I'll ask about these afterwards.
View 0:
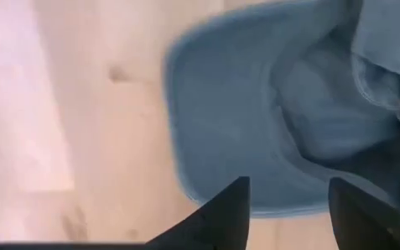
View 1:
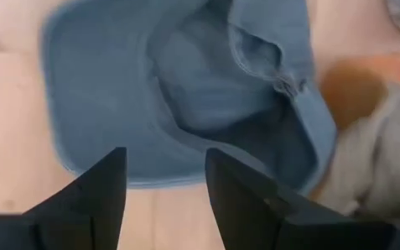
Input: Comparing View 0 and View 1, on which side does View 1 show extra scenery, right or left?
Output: right
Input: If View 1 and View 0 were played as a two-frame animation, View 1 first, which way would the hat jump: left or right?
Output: right
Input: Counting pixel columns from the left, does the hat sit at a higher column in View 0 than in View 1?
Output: yes
